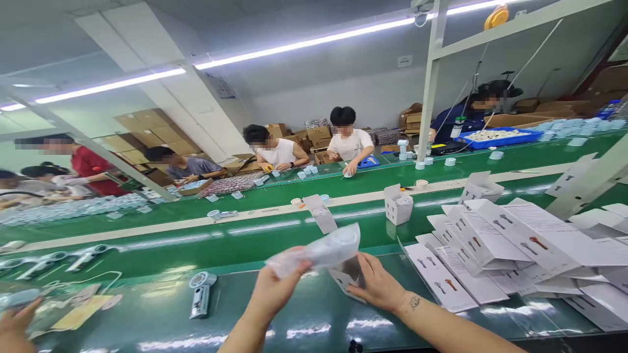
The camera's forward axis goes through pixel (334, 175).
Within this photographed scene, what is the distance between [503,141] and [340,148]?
50.47 inches

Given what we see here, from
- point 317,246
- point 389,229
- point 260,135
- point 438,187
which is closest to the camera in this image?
point 317,246

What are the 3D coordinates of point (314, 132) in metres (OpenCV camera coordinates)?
(-0.455, -1.303, 3.507)

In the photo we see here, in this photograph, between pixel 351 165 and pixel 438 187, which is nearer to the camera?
pixel 438 187

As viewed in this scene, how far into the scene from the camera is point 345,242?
0.324 m

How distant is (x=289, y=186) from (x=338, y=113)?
85.1 centimetres

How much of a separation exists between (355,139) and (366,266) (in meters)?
1.260

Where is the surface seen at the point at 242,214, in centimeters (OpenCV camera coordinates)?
(-57.8, 31.7, 97.3)

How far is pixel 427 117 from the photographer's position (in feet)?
2.975

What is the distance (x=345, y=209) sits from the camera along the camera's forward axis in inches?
32.92

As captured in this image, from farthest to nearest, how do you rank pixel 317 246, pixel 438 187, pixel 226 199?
1. pixel 226 199
2. pixel 438 187
3. pixel 317 246

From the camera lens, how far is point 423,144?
107.2 cm

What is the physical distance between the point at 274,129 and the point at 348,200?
349.2 cm

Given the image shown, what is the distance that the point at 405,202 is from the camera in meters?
0.607

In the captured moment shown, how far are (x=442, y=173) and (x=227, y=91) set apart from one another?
4.345 m

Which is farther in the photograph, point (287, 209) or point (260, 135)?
point (260, 135)

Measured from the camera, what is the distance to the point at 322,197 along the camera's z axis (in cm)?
88.8

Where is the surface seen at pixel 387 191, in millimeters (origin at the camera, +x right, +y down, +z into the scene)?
(209, 81, 625)

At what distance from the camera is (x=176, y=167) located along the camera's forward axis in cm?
184.5

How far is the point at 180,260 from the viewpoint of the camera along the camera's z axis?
0.829 m

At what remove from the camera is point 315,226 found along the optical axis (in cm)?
78.2

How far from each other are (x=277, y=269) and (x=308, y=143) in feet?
12.044
